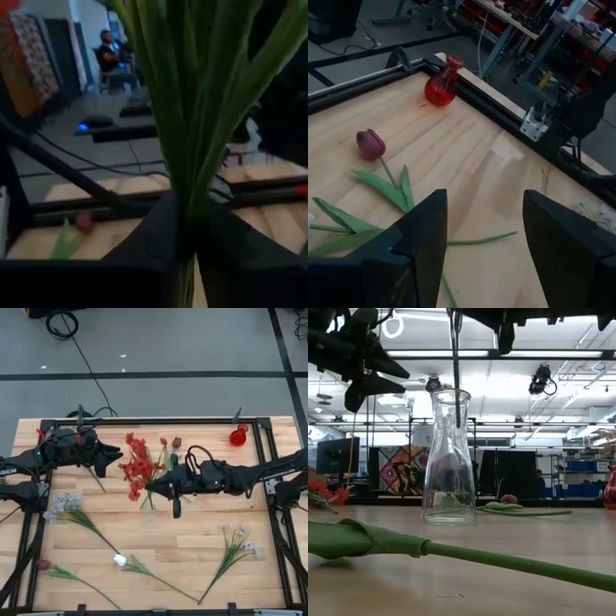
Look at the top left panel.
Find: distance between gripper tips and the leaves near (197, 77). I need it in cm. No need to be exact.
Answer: about 5 cm
